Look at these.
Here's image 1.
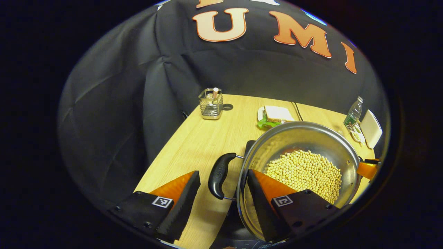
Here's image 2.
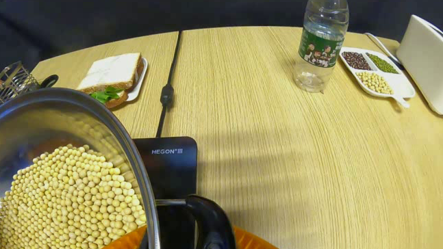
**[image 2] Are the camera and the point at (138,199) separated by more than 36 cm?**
No

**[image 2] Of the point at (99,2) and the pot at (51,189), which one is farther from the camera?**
point at (99,2)

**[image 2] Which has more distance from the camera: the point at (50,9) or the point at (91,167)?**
point at (50,9)

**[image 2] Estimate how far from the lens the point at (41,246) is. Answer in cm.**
12

